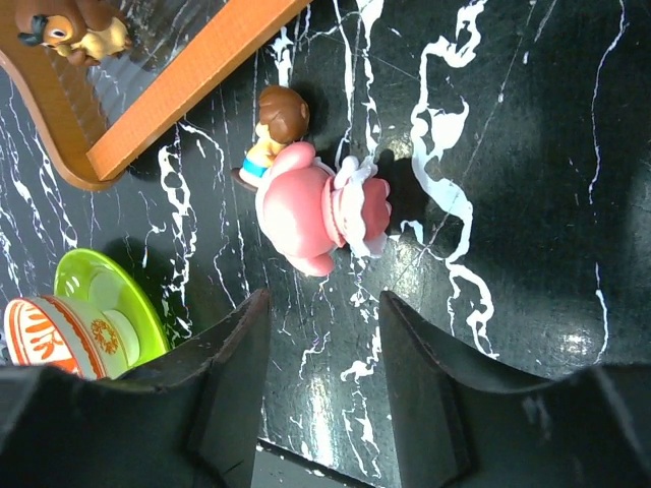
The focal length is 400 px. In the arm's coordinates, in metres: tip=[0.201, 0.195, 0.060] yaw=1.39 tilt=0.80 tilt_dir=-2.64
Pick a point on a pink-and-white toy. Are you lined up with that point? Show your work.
Pink-and-white toy: at (310, 219)
Spot straight below the gripper: (383, 264)
Gap right in the image ≈ -0.017 m
Gap up in the image ≈ 0.026 m
Image right, in the arm's axes = (cos(yaw), sin(yaw)) = (cos(1.39), sin(1.39)) = (0.180, 0.984)
Image up, in the arm's axes = (-sin(yaw), cos(yaw)) = (-0.984, 0.180)
Move = gap right × image right + gap up × image up = -0.017 × (0.180, 0.984) + 0.026 × (-0.984, 0.180) = (-0.029, -0.012) m
Target = tip + move = (0.201, 0.195) + (-0.029, -0.012) = (0.172, 0.183) m
Distance to move = √((-0.029)² + (-0.012)²) = 0.031 m
Lined up (within 0.02 m)? 0.031 ≥ 0.02, so no
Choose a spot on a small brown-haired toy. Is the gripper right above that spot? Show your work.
Small brown-haired toy: at (277, 120)
Spot straight below the gripper: (383, 264)
Gap right in the image ≈ -0.040 m
Gap up in the image ≈ 0.066 m
Image right, in the arm's axes = (cos(yaw), sin(yaw)) = (cos(1.39), sin(1.39)) = (0.180, 0.984)
Image up, in the arm's axes = (-sin(yaw), cos(yaw)) = (-0.984, 0.180)
Move = gap right × image right + gap up × image up = -0.040 × (0.180, 0.984) + 0.066 × (-0.984, 0.180) = (-0.072, -0.027) m
Target = tip + move = (0.201, 0.195) + (-0.072, -0.027) = (0.129, 0.168) m
Distance to move = √((-0.072)² + (-0.027)²) = 0.077 m
Lined up (within 0.02 m)? 0.077 ≥ 0.02, so no
